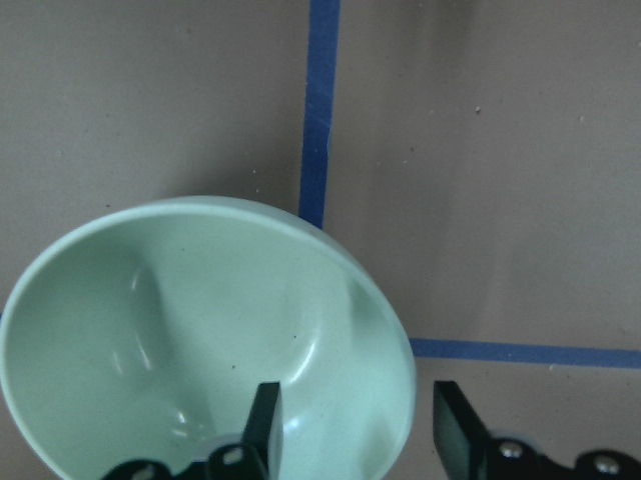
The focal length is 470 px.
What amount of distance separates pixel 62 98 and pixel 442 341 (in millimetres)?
180

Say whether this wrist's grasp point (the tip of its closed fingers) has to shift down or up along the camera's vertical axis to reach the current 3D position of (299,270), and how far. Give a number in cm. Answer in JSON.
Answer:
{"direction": "up", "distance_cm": 4.6}

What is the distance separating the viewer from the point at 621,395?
8.58 inches

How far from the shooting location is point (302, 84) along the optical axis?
6.48 inches

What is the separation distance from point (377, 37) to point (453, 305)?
112mm

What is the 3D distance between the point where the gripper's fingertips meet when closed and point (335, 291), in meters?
0.045

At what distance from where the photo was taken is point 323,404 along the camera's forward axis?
194mm

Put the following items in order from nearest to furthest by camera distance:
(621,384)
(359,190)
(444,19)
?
1. (444,19)
2. (359,190)
3. (621,384)

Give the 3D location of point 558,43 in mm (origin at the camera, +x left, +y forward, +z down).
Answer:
(-80, 157, -67)

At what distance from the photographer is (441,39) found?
0.158m

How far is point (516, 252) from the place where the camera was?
0.619 ft

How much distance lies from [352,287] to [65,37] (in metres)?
0.134

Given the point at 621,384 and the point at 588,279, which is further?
the point at 621,384

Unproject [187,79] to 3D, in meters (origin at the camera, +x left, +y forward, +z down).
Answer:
(0.047, 0.165, -0.058)

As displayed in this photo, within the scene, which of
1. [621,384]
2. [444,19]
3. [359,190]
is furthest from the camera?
[621,384]

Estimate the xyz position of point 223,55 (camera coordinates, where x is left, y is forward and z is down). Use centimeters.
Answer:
(3.4, 16.1, -6.5)

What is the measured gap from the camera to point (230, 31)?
0.158m

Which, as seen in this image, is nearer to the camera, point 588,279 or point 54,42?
point 54,42

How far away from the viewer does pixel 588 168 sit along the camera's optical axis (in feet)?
0.572

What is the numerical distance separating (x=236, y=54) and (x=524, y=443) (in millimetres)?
147

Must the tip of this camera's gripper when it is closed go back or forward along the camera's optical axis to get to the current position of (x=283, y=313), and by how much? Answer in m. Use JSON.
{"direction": "forward", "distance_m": 0.036}

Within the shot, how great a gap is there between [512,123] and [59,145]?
0.552 feet

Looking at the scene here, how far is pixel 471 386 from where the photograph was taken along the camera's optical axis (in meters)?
0.217

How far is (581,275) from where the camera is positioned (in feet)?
0.632

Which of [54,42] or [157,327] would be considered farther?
[157,327]

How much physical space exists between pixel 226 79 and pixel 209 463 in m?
0.123

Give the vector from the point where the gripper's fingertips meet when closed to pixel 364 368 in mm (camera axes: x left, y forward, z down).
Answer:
(-4, 17, -9)
